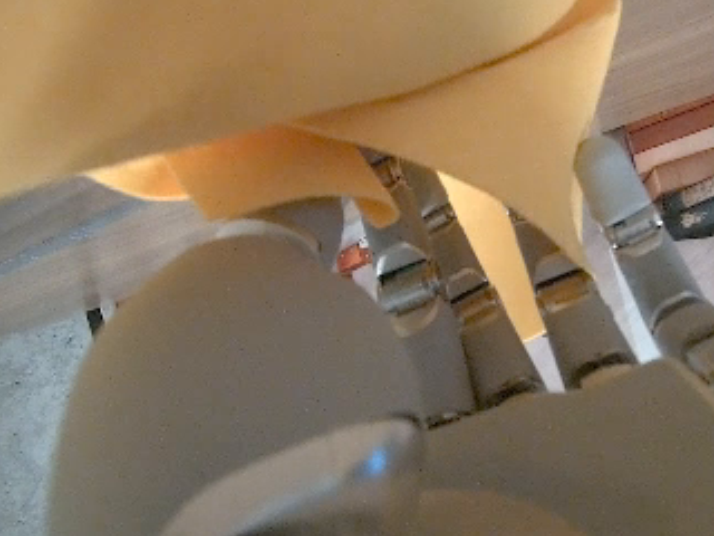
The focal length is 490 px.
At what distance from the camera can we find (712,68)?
25.4 centimetres

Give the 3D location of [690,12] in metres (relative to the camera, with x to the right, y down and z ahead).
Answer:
(0.132, -0.093, 0.181)

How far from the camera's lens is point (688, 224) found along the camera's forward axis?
0.342 m

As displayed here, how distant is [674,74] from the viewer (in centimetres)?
25.2

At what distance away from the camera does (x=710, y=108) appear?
13.01 inches

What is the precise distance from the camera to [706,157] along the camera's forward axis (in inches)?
13.16

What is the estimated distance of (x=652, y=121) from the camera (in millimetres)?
342

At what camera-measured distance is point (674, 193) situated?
0.347 m

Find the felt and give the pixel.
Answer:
[498, 219]

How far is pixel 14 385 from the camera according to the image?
1.067 m
